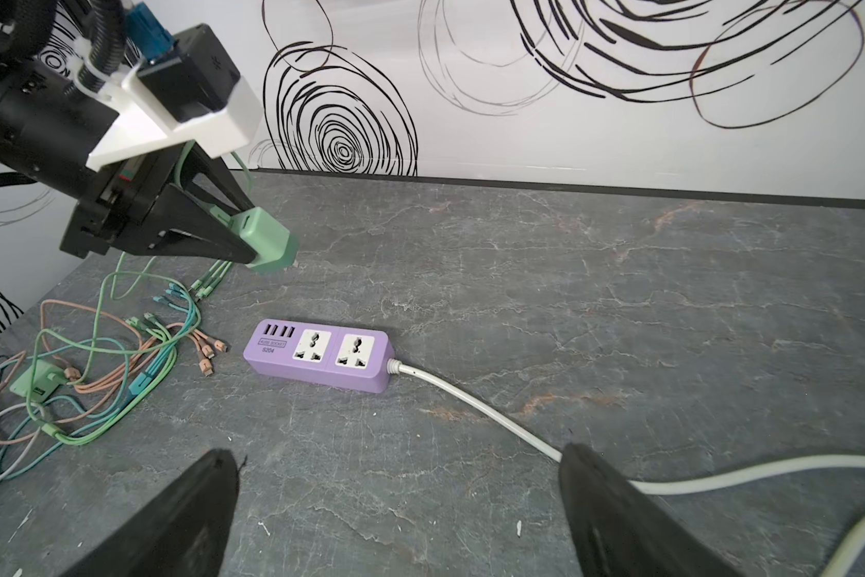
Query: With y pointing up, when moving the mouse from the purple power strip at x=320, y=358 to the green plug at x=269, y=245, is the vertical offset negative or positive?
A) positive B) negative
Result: A
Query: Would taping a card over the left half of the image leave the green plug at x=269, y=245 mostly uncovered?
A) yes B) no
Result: B
